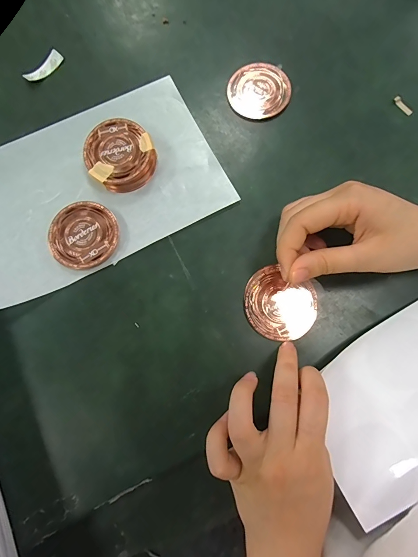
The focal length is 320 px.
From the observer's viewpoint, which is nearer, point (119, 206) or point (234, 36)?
point (119, 206)

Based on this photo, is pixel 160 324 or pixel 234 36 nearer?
pixel 160 324

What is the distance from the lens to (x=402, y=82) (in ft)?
1.011

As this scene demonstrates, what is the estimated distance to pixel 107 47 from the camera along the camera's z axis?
32.6 cm

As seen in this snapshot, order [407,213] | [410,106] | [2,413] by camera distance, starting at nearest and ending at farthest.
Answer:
[407,213] → [2,413] → [410,106]

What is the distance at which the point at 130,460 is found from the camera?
0.824ft

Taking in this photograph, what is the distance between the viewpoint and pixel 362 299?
0.275 meters

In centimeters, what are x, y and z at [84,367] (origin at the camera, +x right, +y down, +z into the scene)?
(-10.3, 7.4, 26.2)

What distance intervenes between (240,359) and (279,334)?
3.9 cm

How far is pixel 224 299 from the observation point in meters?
0.274

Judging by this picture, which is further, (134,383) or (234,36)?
(234,36)

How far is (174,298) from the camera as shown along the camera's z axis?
0.898 feet

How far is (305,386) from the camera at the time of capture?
8.76 inches

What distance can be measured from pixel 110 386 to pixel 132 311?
0.063 m

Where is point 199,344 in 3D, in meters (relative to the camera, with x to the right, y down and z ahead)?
(-0.008, 0.055, 0.266)

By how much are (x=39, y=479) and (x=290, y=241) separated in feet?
0.875

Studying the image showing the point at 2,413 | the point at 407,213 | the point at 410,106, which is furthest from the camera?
the point at 410,106

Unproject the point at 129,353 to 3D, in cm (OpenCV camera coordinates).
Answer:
(-6.7, 6.3, 26.5)

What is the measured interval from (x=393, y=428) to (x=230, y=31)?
40.9 cm

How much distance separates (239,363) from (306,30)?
0.338 metres

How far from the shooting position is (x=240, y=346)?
10.43 inches

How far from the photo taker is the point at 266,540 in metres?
0.226

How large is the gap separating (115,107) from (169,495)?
0.350 metres
